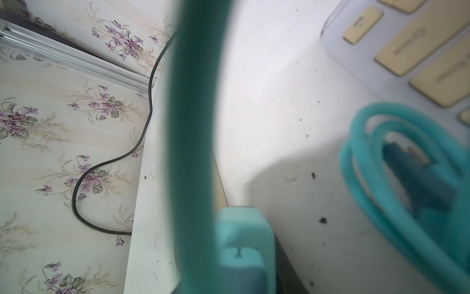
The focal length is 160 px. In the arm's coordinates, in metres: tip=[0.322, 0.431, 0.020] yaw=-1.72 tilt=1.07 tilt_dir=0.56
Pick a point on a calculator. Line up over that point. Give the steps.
Calculator: pixel (400, 43)
Spot straight below the gripper: (259, 235)
Gap right in the image ≈ 0.081 m
Gap up in the image ≈ 0.080 m
Image right, in the arm's axes = (cos(yaw), sin(yaw)) = (cos(-1.72), sin(-1.72)) = (-0.149, -0.989)
Image up, in the arm's axes = (-sin(yaw), cos(yaw)) = (0.989, -0.149)
Move = gap right × image right + gap up × image up = 0.081 × (-0.149, -0.989) + 0.080 × (0.989, -0.149) = (0.067, -0.092) m
New position = tip + move = (0.322, 0.431) + (0.067, -0.092) = (0.389, 0.339) m
Distance to move = √(0.067² + (-0.092)²) = 0.114 m
Already lined up (within 0.02 m)? 0.114 ≥ 0.02, so no
